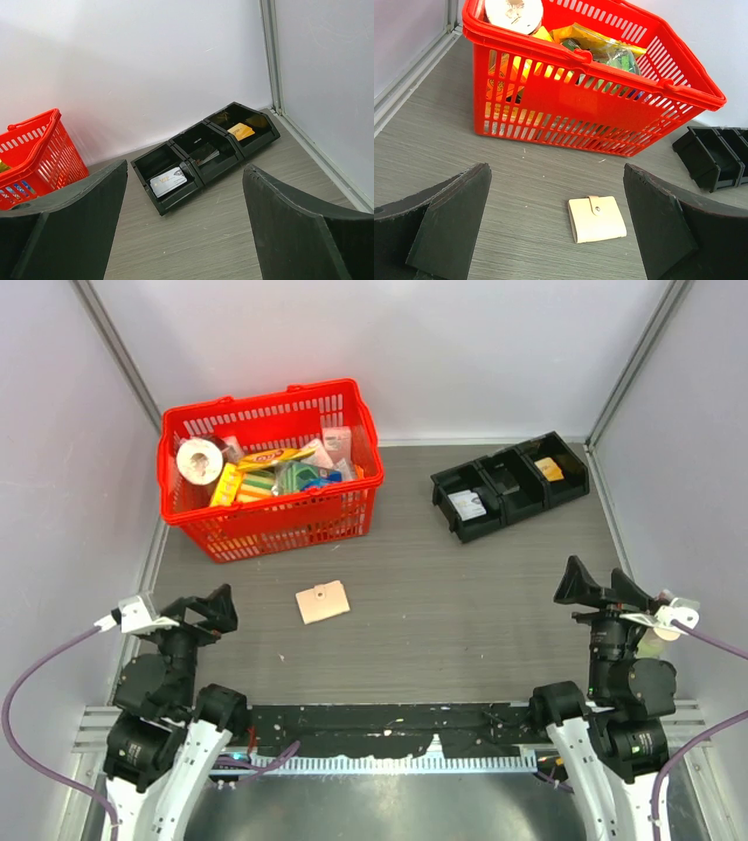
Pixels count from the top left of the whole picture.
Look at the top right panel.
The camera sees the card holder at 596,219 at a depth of 41.2cm.
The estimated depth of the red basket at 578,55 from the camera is 28.2cm.
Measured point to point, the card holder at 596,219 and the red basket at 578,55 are 28.1cm apart.
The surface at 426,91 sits 45.8cm from the camera.
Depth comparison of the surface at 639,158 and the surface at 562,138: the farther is the surface at 639,158.
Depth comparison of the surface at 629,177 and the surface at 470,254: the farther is the surface at 629,177.
